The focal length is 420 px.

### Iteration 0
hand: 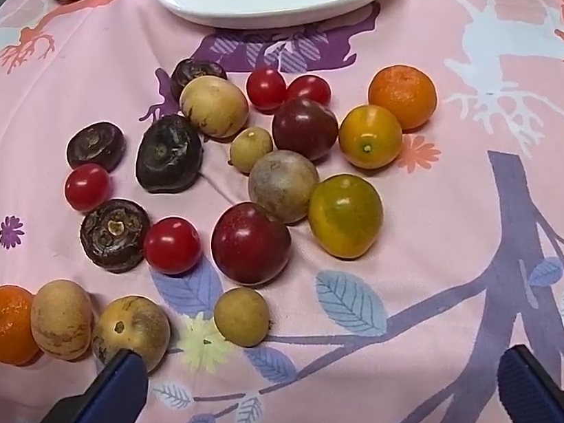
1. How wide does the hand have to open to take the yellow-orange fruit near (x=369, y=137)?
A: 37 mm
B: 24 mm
A
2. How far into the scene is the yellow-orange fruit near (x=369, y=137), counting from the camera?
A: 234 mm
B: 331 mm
A

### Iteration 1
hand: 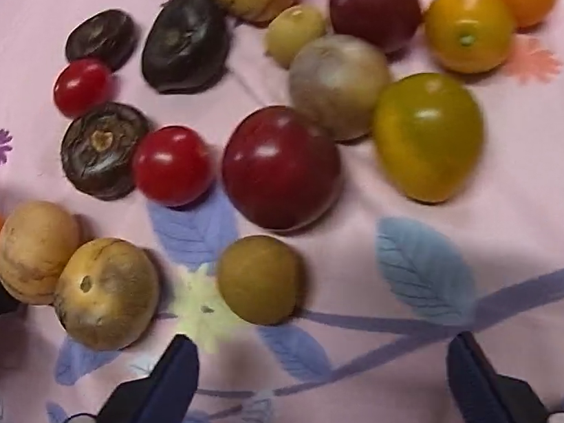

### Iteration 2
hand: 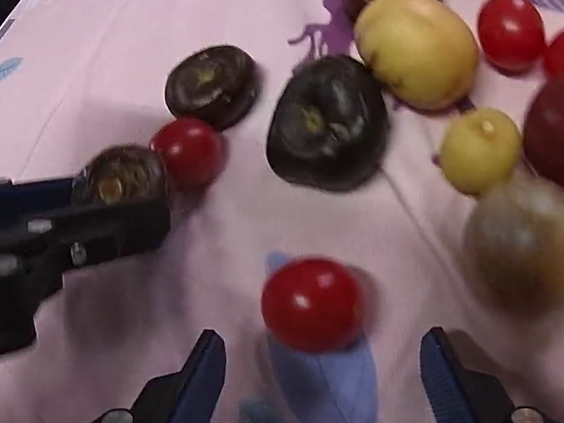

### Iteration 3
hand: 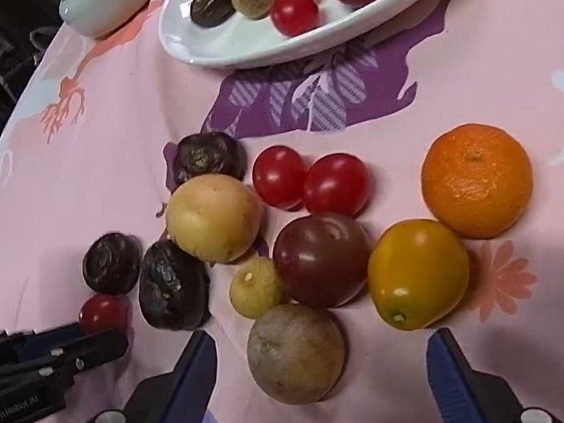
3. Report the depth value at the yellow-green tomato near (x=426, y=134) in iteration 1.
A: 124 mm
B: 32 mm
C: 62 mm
A
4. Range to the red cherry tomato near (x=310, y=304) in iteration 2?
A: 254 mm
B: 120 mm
B
